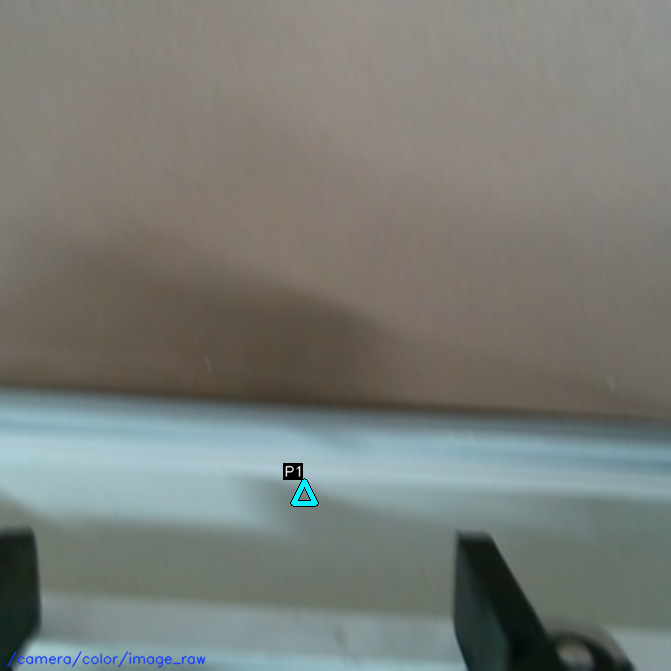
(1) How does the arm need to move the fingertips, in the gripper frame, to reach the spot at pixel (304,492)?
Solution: Right 0.014 m, up 0.004 m and forward 0.043 m
